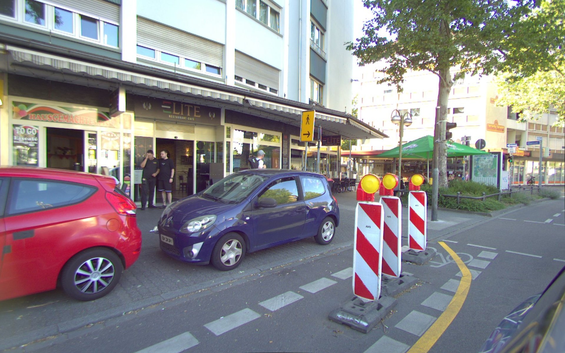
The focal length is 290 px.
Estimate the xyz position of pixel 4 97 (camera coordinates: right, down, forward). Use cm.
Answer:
(-652, -173, 694)

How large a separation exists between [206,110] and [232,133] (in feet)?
4.28

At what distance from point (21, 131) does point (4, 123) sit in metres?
0.34

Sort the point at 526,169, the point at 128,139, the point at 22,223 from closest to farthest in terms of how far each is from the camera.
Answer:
the point at 22,223 → the point at 128,139 → the point at 526,169

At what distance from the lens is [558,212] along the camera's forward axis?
34.0ft

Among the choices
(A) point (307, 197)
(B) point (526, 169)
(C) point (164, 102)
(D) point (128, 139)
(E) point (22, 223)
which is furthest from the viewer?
(B) point (526, 169)

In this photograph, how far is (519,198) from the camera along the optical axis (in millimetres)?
13205

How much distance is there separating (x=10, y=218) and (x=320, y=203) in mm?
4517

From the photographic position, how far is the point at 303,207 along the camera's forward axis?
5388 millimetres

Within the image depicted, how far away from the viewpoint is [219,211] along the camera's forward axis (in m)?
4.35

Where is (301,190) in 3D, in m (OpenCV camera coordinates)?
(0.42, 0.31, 5.46)

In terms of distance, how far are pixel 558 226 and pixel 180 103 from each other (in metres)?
11.6

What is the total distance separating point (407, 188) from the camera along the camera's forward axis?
13.3 m

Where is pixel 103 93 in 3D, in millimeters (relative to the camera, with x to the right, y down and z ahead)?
(-5002, -2189, 8323)

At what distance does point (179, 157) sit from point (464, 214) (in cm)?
1365

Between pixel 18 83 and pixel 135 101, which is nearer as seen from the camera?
pixel 18 83

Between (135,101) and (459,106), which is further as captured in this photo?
(459,106)

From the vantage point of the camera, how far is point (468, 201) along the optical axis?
10.6 meters

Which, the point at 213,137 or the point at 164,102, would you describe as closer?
the point at 164,102

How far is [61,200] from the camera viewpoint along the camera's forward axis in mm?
3234

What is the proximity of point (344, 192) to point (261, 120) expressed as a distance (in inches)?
304

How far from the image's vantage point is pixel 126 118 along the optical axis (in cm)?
872

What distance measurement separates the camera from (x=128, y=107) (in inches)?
345
